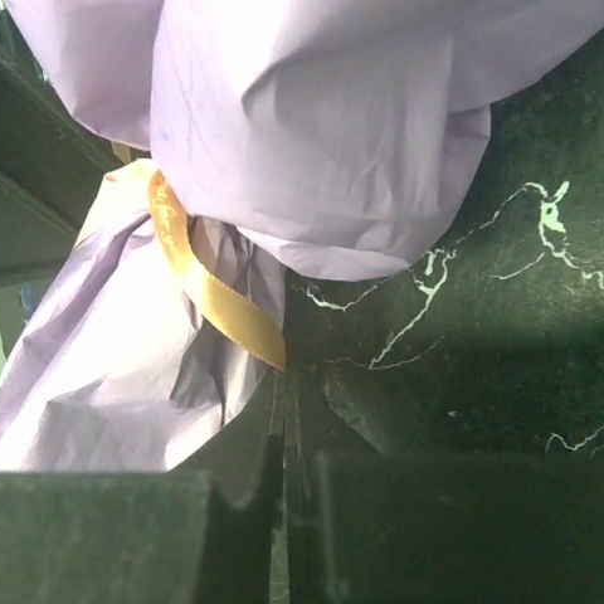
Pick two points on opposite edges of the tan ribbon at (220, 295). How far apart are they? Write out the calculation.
Real size ~ 4.9 cm
Edges: (149, 202), (277, 369)
Size in pixels = sqrt((277 - 149)**2 + (369 - 202)**2) = 210 px
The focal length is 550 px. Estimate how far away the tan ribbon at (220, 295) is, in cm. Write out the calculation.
Distance = focal length * real size / size in pixels = 550 * 4.9 / 210 = 12.8 cm
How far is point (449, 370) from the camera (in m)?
0.14
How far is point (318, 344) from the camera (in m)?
0.17
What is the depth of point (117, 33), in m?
0.09
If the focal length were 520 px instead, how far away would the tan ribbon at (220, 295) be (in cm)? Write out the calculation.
Distance = focal length * real size / size in pixels = 520 * 4.9 / 210 = 12.1 cm
